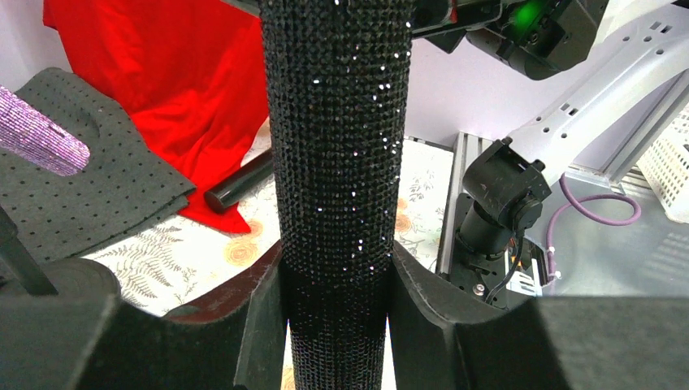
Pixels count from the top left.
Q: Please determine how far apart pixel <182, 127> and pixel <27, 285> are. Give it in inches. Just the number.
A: 12.0
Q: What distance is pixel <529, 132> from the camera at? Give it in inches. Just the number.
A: 15.1
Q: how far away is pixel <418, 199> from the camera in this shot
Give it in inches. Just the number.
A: 21.6
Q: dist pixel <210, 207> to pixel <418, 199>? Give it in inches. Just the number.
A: 12.1
